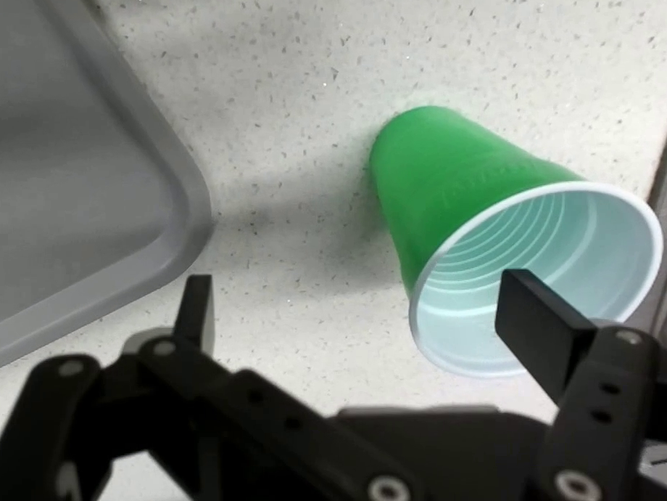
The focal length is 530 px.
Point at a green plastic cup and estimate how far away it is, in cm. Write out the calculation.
Position in the image: (591, 233)
Endpoints: (442, 366), (538, 158)
Apparent span = √((538 - 442)² + (366 - 158)²) = 229 px
True span ≈ 8.7 cm
Depth = focal length · true span / apparent span = 530 · 8.7 / 229 = 20.1 cm
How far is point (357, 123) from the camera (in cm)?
27.8
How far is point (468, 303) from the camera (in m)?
0.246
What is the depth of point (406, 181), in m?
0.231
